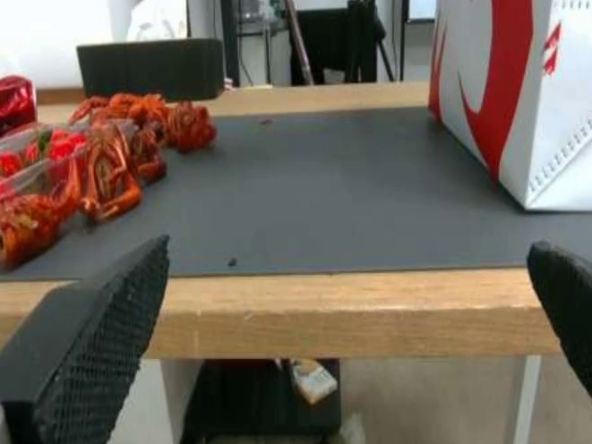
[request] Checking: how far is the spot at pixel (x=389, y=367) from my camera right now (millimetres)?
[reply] approximately 1404 millimetres
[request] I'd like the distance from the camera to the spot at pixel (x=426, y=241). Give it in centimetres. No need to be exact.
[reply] approximately 25 centimetres
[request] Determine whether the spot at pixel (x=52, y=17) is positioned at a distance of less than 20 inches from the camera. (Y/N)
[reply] N
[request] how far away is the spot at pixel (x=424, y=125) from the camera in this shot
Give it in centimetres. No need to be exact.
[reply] approximately 49 centimetres
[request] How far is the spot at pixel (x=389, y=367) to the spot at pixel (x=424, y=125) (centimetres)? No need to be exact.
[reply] approximately 102 centimetres
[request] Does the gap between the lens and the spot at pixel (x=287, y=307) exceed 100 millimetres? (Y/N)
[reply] Y
